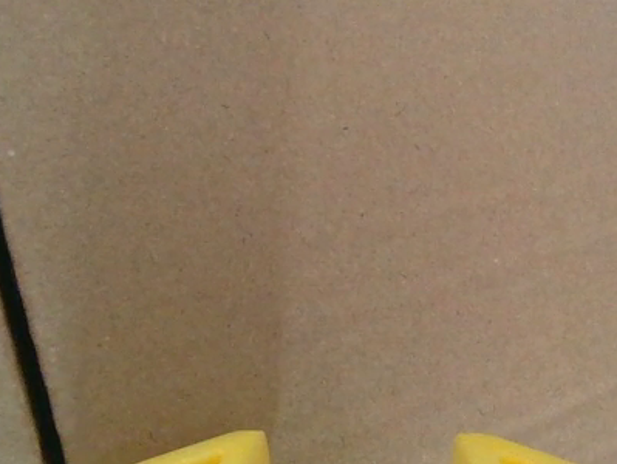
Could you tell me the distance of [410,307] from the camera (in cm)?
13.0

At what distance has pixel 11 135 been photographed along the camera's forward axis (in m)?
0.092

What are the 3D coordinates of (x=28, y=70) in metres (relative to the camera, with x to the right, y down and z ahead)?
(-0.041, -0.023, 0.093)

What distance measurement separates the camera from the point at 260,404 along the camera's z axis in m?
0.116

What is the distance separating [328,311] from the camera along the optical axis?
12.0 cm

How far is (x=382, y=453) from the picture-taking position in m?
0.131

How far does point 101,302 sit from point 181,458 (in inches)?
1.23

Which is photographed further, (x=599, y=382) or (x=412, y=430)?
(x=599, y=382)

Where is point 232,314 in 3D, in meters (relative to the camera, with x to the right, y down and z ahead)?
(-0.014, 0.015, 0.110)

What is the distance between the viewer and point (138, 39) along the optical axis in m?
0.100

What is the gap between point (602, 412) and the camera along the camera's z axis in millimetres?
166

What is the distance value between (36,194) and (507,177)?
0.322 feet

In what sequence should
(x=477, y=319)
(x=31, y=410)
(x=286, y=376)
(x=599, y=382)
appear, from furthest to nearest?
1. (x=599, y=382)
2. (x=477, y=319)
3. (x=286, y=376)
4. (x=31, y=410)

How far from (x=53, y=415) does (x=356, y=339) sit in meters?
0.058

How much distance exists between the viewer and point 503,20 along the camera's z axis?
136 millimetres

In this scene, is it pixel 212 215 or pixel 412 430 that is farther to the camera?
pixel 412 430

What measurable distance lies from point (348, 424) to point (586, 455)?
0.083 metres

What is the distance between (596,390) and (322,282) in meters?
0.098

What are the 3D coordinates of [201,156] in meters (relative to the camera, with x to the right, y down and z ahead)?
(-0.018, -0.012, 0.105)

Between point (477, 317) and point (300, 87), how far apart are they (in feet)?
0.224

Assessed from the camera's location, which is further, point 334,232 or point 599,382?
point 599,382

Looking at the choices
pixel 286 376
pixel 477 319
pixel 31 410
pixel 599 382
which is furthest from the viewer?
pixel 599 382

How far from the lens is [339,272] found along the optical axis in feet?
0.394
